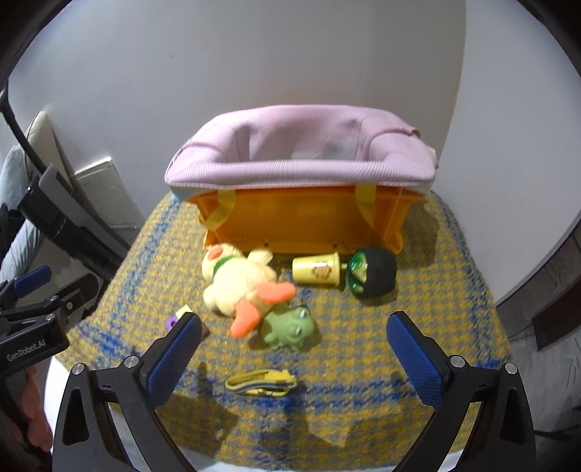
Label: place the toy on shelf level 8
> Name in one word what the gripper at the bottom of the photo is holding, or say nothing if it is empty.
Nothing
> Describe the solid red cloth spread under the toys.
The cloth under the toys is not solid red; it has a yellow and blue-grey checked pattern.
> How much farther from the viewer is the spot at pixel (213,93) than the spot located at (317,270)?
87 millimeters
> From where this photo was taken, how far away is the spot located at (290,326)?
202 millimeters
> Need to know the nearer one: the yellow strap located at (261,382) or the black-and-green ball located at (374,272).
the yellow strap
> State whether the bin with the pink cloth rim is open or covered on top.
The bin is open on top.
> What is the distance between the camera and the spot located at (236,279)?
218 millimeters
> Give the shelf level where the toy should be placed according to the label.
Shelf level 8
